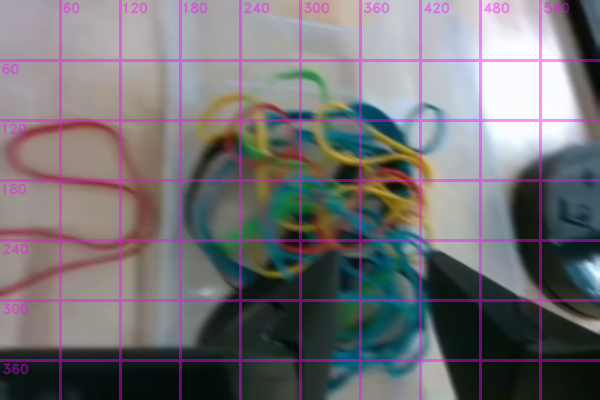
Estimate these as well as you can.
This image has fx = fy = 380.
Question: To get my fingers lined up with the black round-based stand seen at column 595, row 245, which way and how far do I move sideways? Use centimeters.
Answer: right 14.6

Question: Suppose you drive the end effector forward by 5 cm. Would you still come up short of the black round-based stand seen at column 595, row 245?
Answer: Yes

